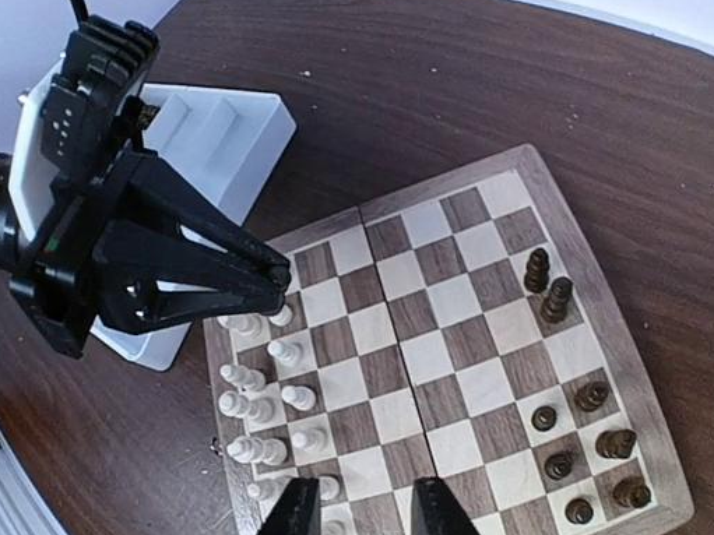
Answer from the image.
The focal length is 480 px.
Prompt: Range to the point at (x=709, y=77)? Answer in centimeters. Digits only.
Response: 33.5

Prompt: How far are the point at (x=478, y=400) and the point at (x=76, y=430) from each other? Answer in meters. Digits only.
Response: 0.369

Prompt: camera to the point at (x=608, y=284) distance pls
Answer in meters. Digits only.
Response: 0.303

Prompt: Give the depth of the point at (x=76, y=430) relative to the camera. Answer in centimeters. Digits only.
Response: 38.5

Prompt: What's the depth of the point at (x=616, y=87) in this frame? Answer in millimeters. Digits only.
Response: 361

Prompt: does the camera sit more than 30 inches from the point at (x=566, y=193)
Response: no

